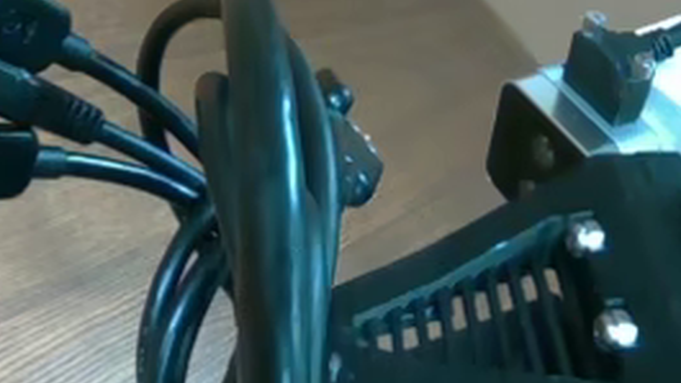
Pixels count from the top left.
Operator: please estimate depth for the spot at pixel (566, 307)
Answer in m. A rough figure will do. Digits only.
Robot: 0.16
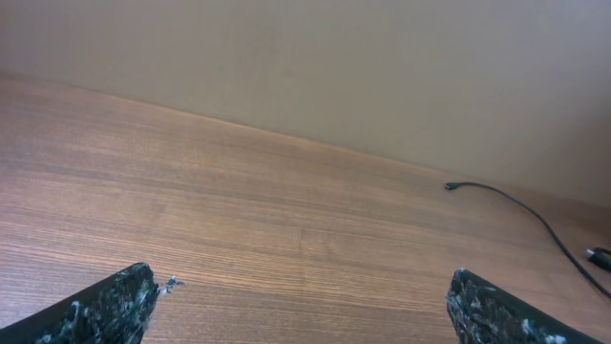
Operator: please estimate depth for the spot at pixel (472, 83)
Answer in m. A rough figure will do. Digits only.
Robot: 0.60
